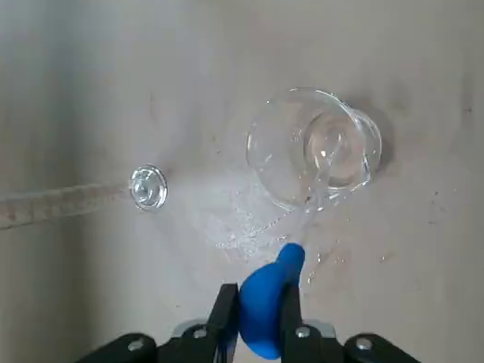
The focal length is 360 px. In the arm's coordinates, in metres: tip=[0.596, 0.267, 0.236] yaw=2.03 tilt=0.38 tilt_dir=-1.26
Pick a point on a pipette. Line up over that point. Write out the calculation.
Pipette: at (263, 308)
Spot straight below the gripper: (261, 302)
Error right in the picture ≈ 0.008 m
Error up in the picture ≈ 0.004 m
Picture right, in the arm's axes = (cos(yaw), sin(yaw)) = (cos(2.03), sin(2.03)) = (-0.443, 0.896)
Picture up, in the arm's axes = (-sin(yaw), cos(yaw)) = (-0.896, -0.443)
Move = error right * picture right + error up * picture up = 0.008 * (-0.443, 0.896) + 0.004 * (-0.896, -0.443) = (-0.007, 0.005) m
Goal = tip + move = (0.596, 0.267) + (-0.007, 0.005) = (0.589, 0.272) m
Distance to move = sqrt((-0.007)^2 + 0.005^2) = 0.009 m
Lined up already (within 0.02 m)? 0.009 < 0.02, so yes
